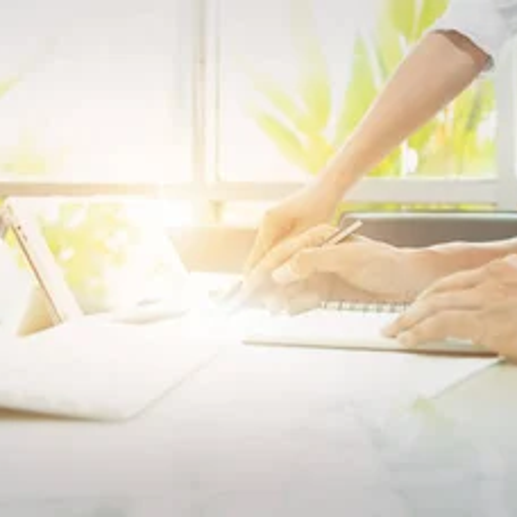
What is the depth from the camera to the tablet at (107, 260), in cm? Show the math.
Edge pixels: (6, 202), (183, 310)
Physical size across the line of sight ≈ 26.9 cm
Apparent size = √((183 - 6)² + (310 - 202)²) = 207 px
Focal length ≈ 840 px
Distance from the camera = focal length × physical size / apparent size = 840 × 26.9 / 207 = 109.2 cm
